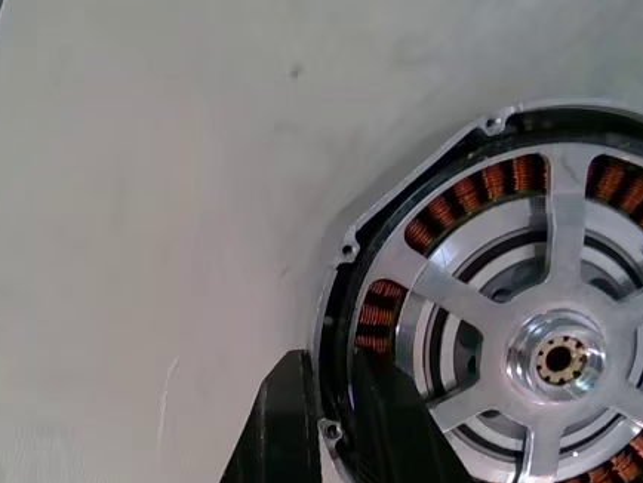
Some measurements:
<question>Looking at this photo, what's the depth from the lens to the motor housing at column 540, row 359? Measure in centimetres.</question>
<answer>10.3 centimetres</answer>
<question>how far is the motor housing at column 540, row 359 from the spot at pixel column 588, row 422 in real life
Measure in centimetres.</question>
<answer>1.9 centimetres</answer>
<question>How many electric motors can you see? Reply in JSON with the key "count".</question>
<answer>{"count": 1}</answer>
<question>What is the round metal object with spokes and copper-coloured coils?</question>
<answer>An electric motor</answer>
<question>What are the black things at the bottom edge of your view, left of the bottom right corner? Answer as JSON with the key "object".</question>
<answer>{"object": "gripper fingers"}</answer>
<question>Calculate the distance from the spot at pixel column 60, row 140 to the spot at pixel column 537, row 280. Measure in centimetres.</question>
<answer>10.2 centimetres</answer>
